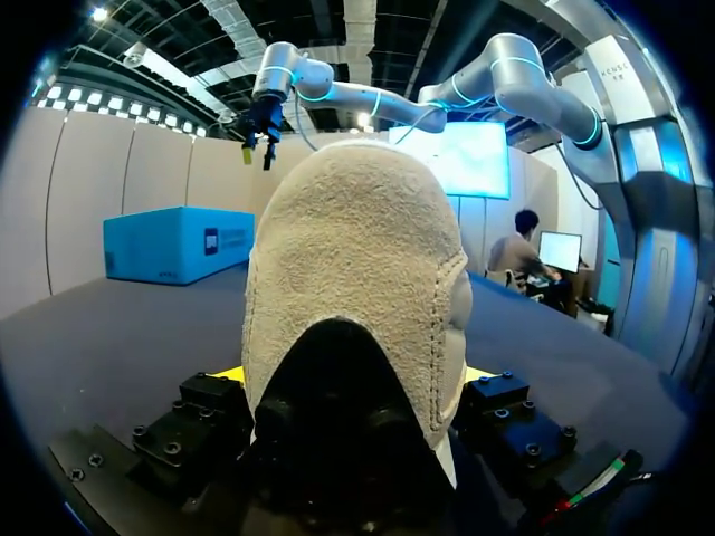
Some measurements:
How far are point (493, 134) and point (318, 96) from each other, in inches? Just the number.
62.7
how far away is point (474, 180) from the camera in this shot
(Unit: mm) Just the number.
1573
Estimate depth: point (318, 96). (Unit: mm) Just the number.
523
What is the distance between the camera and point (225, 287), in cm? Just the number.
36.0
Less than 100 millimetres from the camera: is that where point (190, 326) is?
No.
